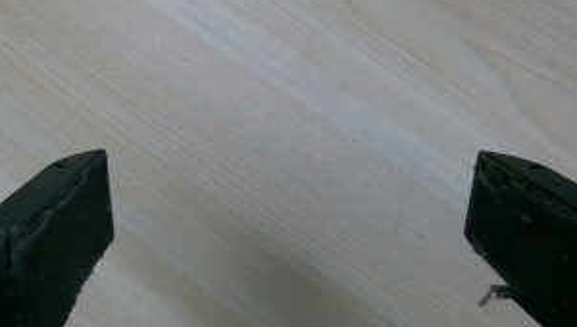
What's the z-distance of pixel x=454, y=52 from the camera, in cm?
Around 18.8 cm.

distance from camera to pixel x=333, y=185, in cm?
I'd say 16.6 cm.

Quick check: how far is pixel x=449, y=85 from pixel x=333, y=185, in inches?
Just about 2.7 in.

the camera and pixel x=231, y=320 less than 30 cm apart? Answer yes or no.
yes

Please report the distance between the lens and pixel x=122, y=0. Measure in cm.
It's roughly 17.6 cm from the lens.

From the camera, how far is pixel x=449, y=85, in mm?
That's 183 mm.

